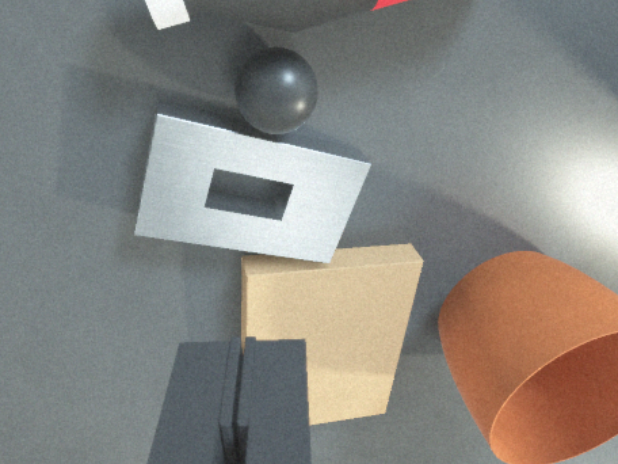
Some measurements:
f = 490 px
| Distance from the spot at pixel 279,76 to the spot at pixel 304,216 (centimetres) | 8.4 |
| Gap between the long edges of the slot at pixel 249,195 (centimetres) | 2.3 |
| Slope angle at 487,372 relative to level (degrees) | 89 |
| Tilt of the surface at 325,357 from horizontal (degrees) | 0 |
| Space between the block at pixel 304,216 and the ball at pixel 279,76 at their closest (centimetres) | 0.4 |
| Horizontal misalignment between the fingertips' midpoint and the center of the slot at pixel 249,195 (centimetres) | 5.6 |
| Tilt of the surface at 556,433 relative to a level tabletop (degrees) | 89 |
